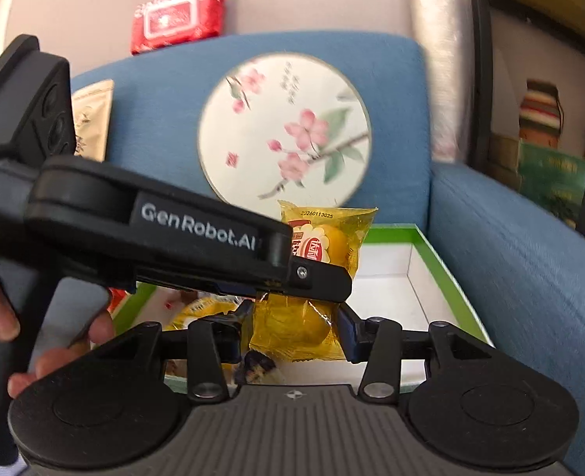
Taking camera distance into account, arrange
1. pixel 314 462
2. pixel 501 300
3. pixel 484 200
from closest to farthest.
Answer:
1. pixel 314 462
2. pixel 501 300
3. pixel 484 200

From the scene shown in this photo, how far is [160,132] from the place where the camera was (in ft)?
1.142

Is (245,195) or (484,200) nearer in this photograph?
(484,200)

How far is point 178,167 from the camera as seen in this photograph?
35.1cm

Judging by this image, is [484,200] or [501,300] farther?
[484,200]

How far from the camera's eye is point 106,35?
1.225 ft

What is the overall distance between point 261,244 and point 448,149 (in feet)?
1.272

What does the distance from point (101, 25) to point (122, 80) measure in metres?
0.213

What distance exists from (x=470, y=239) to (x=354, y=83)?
0.221 m

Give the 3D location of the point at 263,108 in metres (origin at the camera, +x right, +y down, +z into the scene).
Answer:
(-0.033, -0.144, 0.302)

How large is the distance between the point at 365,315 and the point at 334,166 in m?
0.163

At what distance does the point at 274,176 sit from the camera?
1.065 feet

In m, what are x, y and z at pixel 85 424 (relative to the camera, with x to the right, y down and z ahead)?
(-0.041, 0.036, 0.037)

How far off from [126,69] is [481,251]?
0.517 meters

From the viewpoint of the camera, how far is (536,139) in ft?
0.972

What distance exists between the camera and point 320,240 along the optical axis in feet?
0.462

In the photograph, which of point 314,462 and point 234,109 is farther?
point 234,109

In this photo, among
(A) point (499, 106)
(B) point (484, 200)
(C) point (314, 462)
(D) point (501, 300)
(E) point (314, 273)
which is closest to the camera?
(C) point (314, 462)

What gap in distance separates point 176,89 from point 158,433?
40.6 cm

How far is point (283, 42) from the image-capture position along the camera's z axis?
32.5 cm

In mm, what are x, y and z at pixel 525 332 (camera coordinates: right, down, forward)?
(150, 61, 136)

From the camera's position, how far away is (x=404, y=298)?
0.307m

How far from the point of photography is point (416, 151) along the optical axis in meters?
0.315
